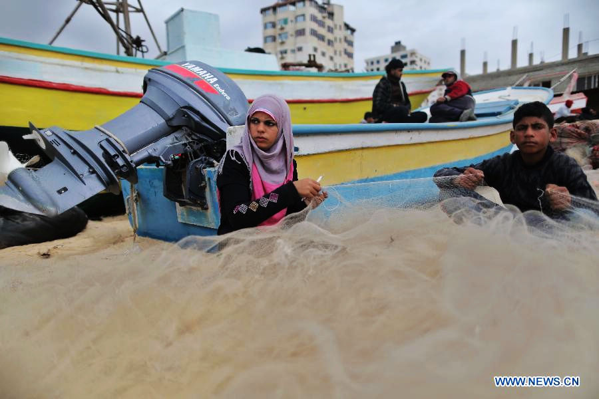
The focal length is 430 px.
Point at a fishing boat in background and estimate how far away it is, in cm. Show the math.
Location: (352, 160)
Opposite edges: (129, 217), (552, 97)
Apparent size = √((552 − 129)² + (217 − 97)²) = 440 px
True size ≈ 401.1 cm
Distance from the camera = focal length × true size / apparent size = 430 × 401.1 / 440 = 392.0 cm
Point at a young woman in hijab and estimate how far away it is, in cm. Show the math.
Location: (263, 171)
Opposite edges: (253, 226), (275, 96)
Apparent size = √((275 − 253)² + (226 − 96)²) = 132 px
True size ≈ 76.1 cm
Distance from the camera = focal length × true size / apparent size = 430 × 76.1 / 132 = 247.9 cm
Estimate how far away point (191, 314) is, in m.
1.577
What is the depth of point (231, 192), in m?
2.387
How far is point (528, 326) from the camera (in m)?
1.403
